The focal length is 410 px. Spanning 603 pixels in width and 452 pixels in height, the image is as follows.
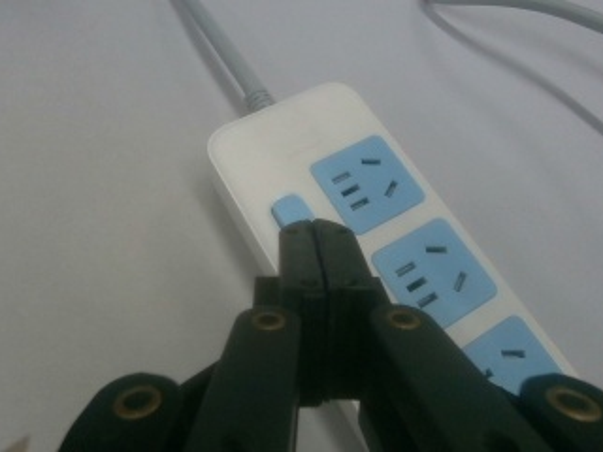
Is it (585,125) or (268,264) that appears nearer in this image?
(268,264)

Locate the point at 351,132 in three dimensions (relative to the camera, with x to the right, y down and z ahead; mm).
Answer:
(20, -38, 169)

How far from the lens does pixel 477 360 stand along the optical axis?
0.14 metres

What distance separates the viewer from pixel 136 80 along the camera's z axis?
0.20m

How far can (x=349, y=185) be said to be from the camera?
6.26 inches

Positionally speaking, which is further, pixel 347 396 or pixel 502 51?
pixel 502 51

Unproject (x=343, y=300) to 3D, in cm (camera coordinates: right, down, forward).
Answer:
(0.8, 1.4, 7.9)

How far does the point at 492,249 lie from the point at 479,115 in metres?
0.07

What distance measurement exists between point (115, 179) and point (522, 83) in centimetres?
21.8

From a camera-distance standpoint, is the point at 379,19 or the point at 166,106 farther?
the point at 379,19

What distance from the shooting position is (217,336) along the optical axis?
0.16 m

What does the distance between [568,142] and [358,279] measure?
7.55 inches

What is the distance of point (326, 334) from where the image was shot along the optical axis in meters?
0.08

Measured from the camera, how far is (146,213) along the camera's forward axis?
0.18 metres

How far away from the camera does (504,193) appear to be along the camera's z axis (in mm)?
202

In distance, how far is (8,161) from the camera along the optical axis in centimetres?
17.9

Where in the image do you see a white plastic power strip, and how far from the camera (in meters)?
(255, 159), 0.160 meters

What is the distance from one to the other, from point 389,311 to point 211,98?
0.538ft
